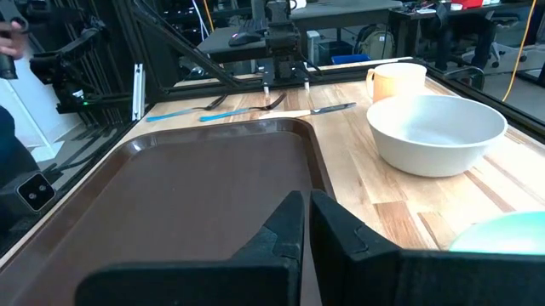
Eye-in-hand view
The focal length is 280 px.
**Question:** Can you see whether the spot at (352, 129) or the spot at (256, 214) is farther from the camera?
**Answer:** spot at (352, 129)

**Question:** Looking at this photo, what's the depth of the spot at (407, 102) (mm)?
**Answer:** 446

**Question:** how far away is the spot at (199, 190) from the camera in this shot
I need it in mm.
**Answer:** 397

